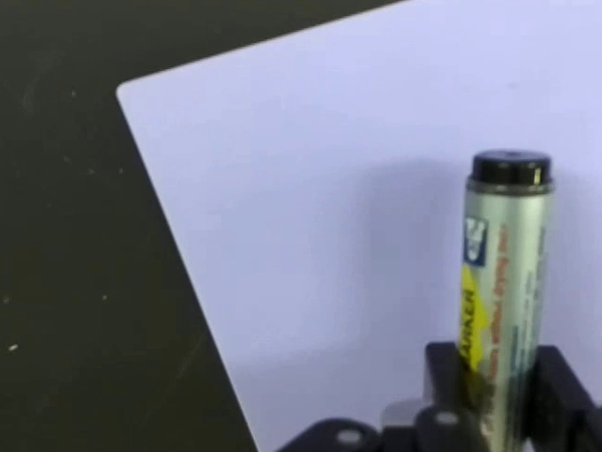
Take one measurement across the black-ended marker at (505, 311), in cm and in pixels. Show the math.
Actual span: about 1.8 cm
Edges: (460, 308), (540, 315)
Span in the image = sqrt((540 - 460)^2 + (315 - 308)^2) = 80 px
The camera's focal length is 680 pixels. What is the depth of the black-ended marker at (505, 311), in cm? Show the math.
Distance from the camera = focal length * actual span / span in the image = 680 * 1.8 / 80 = 15.3 cm
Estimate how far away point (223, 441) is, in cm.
19.7
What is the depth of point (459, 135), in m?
0.17
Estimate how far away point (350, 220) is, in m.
0.17
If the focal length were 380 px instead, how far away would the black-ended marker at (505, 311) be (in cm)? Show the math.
Distance from the camera = focal length * actual span / span in the image = 380 * 1.8 / 80 = 8.6 cm
